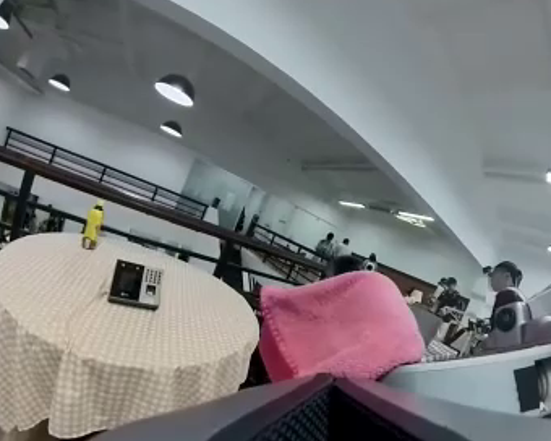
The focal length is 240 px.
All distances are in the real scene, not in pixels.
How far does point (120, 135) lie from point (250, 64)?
6834 mm

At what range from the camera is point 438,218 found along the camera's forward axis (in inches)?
126.88

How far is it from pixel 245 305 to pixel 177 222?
0.899 m

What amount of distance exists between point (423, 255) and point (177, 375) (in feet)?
25.378

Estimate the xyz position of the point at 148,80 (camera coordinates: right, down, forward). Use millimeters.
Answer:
(-3325, -3584, 5804)

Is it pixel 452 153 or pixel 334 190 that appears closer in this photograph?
pixel 452 153

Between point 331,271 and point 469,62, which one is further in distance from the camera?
point 469,62

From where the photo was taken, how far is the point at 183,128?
24.218 feet

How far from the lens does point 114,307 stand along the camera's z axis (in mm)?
741

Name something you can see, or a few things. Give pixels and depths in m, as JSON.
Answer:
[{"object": "desk", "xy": [112, 359], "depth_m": 0.507}]

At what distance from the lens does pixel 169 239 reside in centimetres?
759.7

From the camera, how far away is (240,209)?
29.893 ft

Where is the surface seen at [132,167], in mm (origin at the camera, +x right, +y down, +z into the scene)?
(-4424, -1673, 7313)

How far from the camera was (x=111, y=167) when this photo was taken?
22.835ft

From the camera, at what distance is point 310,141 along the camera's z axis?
276.98 inches

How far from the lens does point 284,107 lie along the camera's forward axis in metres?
5.879

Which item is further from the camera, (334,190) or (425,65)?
(334,190)

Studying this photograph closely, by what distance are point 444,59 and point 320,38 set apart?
184.2 cm
